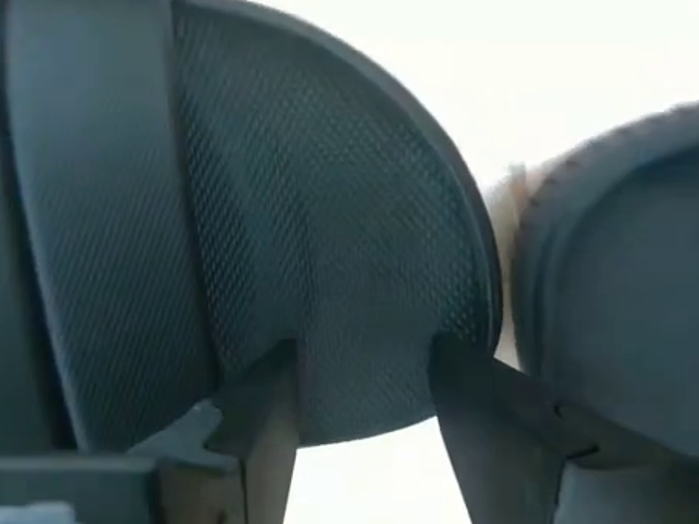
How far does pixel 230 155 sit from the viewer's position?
97 mm

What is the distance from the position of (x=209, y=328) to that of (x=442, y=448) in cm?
6.7

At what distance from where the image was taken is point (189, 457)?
5.5 cm

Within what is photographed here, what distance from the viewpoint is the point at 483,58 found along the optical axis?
0.109 m

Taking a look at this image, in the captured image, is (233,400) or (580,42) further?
(580,42)

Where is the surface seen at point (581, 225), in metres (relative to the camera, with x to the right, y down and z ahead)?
(0.047, -0.007, 0.103)

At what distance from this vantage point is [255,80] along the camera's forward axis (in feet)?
0.309

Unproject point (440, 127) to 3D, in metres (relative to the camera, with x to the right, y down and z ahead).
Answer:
(0.018, -0.027, 0.101)

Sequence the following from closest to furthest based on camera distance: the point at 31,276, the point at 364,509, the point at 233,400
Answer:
the point at 233,400 → the point at 31,276 → the point at 364,509

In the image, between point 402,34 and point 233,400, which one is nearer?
point 233,400

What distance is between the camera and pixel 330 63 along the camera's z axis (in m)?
0.095

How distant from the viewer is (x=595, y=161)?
103 millimetres

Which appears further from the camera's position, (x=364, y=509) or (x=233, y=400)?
(x=364, y=509)

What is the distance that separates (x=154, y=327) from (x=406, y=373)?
0.055 metres

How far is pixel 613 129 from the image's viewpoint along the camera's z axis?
10.8cm

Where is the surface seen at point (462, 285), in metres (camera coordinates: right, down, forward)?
(0.023, 0.005, 0.105)

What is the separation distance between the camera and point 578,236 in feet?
0.342

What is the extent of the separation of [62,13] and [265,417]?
82mm

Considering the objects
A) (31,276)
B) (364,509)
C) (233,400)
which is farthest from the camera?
(364,509)

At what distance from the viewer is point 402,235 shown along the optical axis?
0.335 feet

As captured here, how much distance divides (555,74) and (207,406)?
0.096 metres

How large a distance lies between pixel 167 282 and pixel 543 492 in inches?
2.96
